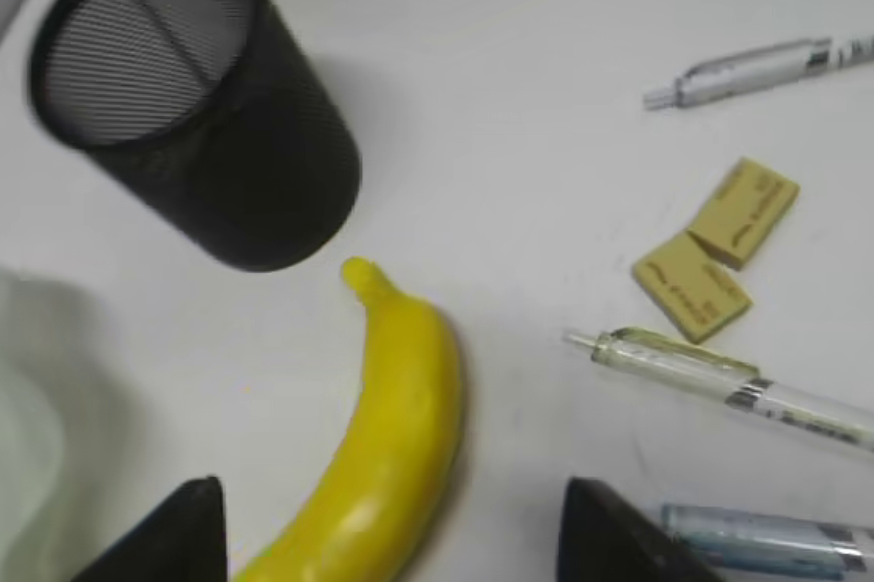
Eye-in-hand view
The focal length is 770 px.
Query: Tell me whether the pen holder located at (207, 129) is left or right of the end effector.
Result: left
Query: how far is the banana located at (372, 482) off the gripper centerline, left or right, in m?
Result: left by 0.003
Query: To aim straight at the pen holder located at (207, 129), how far up or down in the gripper's frame should the gripper travel, in m?
Result: up by 0.048
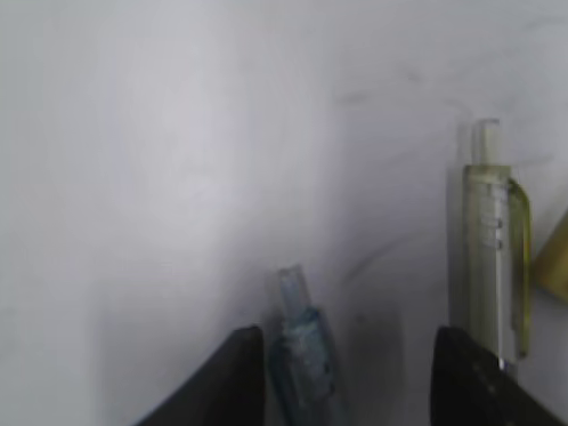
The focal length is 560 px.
Query: Tell me whether the beige pen located at (489, 262) is left or right of the end effector.
Result: right
Query: how far is the blue-grey click pen located at (314, 410) off the gripper centerline, left or right, in m?
Result: left by 0.008
Query: To aim straight at the blue-grey click pen located at (314, 410), how far up or down in the gripper's frame should the gripper travel, in m?
Result: down by 0.014
